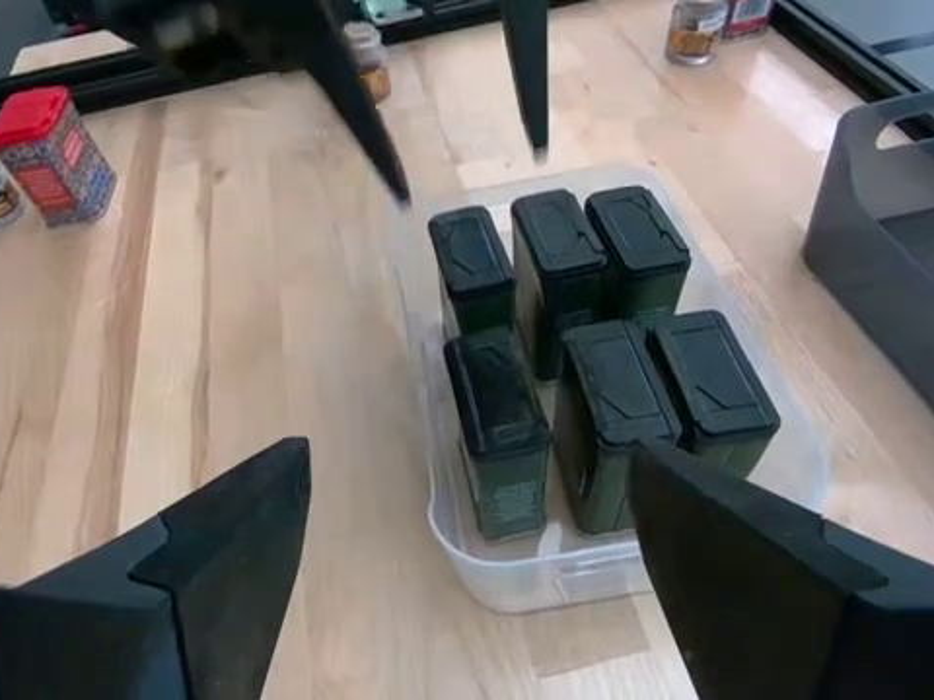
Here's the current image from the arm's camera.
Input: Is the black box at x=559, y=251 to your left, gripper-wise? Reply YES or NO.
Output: NO
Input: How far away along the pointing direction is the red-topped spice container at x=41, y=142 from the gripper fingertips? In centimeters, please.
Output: 35.8 cm
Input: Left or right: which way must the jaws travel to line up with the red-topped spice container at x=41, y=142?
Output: Left
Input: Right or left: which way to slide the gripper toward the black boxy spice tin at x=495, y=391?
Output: Right
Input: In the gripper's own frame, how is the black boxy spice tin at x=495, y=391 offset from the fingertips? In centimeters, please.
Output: Right: 2.2 cm, down: 4.3 cm, forward: 12.4 cm
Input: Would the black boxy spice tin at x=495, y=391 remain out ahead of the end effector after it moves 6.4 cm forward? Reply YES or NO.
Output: YES
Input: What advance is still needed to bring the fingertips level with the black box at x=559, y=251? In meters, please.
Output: 0.184 m
